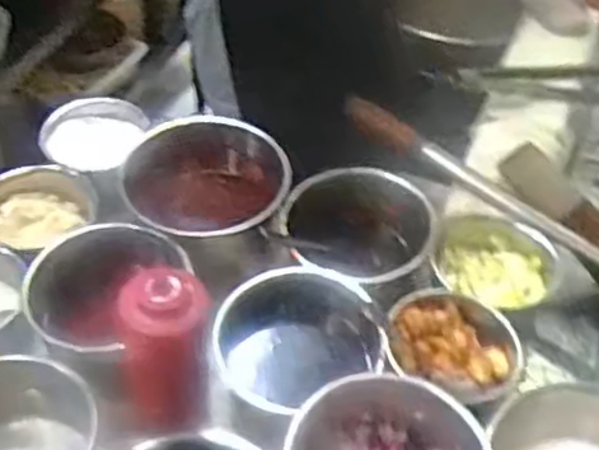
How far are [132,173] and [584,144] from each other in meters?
0.578

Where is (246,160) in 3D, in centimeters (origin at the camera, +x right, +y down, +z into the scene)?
(-5.9, -7.1, 92.2)

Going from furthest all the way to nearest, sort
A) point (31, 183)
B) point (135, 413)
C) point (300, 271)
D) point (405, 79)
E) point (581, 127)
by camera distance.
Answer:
point (405, 79), point (581, 127), point (31, 183), point (300, 271), point (135, 413)

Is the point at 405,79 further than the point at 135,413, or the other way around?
the point at 405,79

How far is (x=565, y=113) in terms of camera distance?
104.4 cm

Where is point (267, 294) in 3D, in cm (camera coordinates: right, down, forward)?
(-3.0, 6.5, 77.4)

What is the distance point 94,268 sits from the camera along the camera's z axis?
79.3 cm

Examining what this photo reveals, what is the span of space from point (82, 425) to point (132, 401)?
0.173 feet

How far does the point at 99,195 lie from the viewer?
898mm

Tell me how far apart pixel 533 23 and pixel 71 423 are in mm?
844

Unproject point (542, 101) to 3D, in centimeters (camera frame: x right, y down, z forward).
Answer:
(30.8, -15.7, 106.4)

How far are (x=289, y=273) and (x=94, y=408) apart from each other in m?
0.214

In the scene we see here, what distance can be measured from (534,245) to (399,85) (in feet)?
2.837

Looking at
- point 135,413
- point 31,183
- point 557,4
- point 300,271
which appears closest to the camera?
point 135,413

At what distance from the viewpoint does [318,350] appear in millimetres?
832

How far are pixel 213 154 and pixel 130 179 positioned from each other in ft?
0.310

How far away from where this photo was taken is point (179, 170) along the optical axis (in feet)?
2.985

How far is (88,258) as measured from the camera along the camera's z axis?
79.5 cm

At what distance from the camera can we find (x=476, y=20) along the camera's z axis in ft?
4.959

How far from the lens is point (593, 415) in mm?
709

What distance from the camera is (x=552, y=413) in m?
0.720

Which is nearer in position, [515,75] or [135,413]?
[135,413]

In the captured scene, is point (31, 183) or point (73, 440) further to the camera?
point (31, 183)
